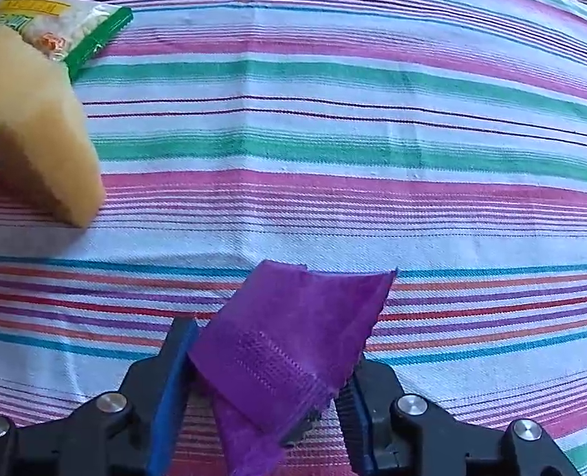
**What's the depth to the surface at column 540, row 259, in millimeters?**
148 millimeters

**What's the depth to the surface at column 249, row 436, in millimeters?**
84 millimeters

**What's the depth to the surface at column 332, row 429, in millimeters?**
116 millimeters

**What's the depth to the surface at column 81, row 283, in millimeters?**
126 millimeters

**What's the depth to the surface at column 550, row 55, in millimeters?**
209 millimeters

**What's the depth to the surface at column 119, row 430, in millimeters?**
69 millimeters

